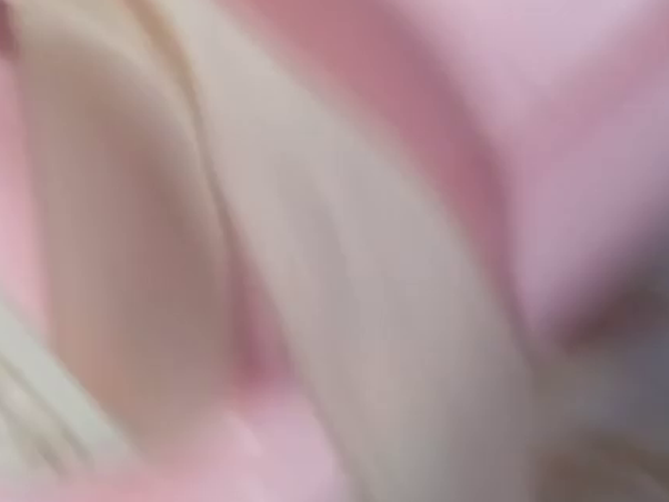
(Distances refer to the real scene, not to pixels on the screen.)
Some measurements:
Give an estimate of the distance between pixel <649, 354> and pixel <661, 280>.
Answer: 11 millimeters
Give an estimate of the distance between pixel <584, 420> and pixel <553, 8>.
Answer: 52 millimeters
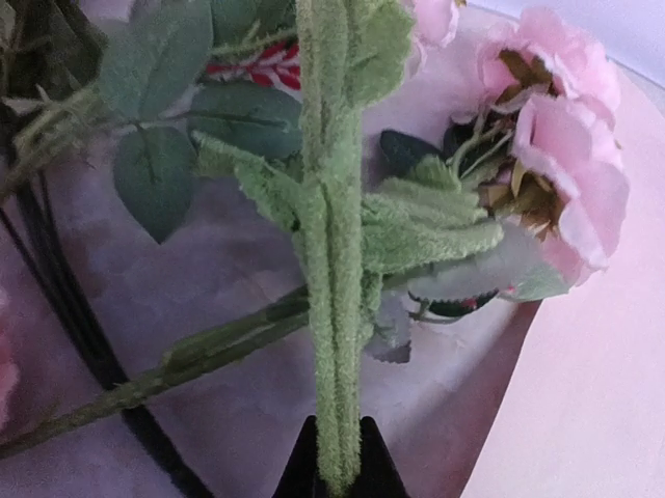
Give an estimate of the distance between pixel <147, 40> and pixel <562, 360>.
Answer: 194 millimeters
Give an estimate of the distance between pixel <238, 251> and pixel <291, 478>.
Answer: 79 millimeters
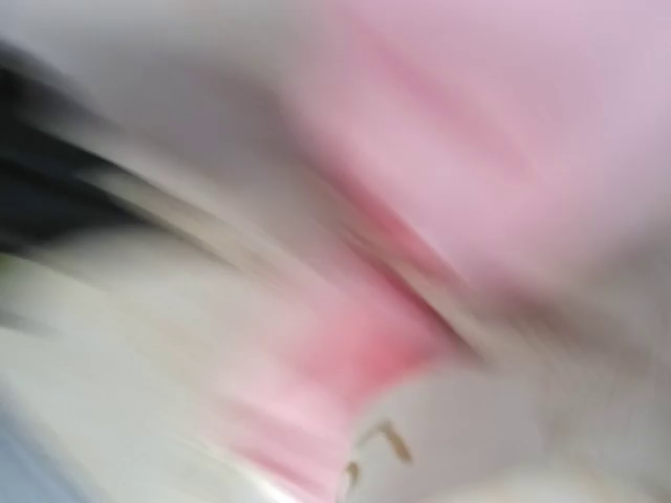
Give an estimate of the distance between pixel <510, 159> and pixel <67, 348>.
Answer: 351 millimeters
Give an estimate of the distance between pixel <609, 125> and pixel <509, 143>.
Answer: 47 millimeters
